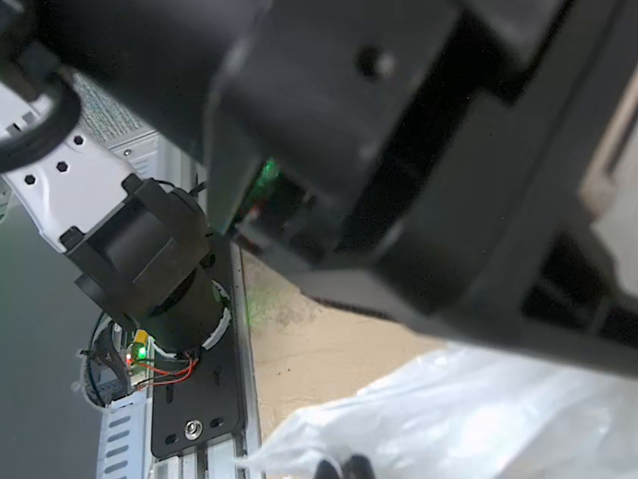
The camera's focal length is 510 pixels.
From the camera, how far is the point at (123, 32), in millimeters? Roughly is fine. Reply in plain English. About 71 mm.
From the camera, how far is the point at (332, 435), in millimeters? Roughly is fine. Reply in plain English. About 104 mm.
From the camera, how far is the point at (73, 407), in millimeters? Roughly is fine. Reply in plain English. About 449 mm.
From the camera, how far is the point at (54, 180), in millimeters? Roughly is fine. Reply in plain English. About 321 mm.
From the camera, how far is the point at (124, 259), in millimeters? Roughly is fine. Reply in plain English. About 338 mm.
